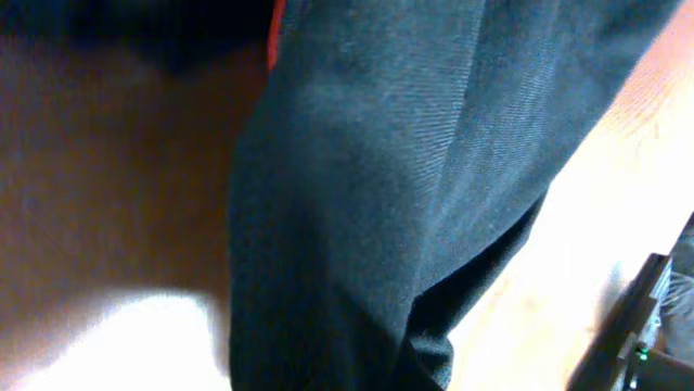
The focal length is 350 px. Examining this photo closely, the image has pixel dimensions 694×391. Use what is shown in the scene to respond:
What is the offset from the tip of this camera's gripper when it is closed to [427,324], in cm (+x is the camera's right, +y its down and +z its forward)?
(3.8, 2.7, 7.1)

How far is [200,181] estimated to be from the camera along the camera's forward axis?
0.340 feet

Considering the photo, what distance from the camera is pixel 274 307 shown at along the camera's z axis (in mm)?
79

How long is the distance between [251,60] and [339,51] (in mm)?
43

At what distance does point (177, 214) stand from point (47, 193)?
29 millimetres

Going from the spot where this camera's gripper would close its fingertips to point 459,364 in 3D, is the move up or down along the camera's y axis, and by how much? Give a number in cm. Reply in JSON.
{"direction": "down", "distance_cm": 6.7}

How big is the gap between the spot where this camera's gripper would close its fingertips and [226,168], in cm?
5.7

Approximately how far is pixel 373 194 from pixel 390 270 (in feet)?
0.063

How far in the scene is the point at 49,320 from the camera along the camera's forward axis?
0.282ft

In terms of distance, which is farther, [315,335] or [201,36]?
[201,36]

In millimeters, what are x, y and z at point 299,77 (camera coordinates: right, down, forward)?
(-11, -26, 77)

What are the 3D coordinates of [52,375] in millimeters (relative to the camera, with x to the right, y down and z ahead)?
(-75, 45, 88)

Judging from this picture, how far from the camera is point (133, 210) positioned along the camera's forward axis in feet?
0.309

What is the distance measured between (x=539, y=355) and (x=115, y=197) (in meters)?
0.322

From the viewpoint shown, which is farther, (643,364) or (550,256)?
(643,364)

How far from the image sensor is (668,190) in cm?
50.6

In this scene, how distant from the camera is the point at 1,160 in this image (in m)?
0.077

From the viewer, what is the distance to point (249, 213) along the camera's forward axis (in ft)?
0.260

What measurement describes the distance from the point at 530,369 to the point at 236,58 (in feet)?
1.018

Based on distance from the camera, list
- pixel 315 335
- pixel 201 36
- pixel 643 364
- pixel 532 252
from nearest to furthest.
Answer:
pixel 315 335
pixel 201 36
pixel 532 252
pixel 643 364

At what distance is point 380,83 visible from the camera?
8.0 cm

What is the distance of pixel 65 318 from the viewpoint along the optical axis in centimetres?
8.8

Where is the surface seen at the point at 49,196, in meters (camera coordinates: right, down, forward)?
(-0.071, 0.000, 0.083)

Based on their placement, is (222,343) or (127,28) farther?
(222,343)

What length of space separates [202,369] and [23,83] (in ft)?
0.300

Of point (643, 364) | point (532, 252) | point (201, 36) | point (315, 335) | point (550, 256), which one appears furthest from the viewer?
point (643, 364)

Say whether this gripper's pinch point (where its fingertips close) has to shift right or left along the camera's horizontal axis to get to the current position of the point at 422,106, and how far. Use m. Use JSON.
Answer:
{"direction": "right", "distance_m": 0.019}
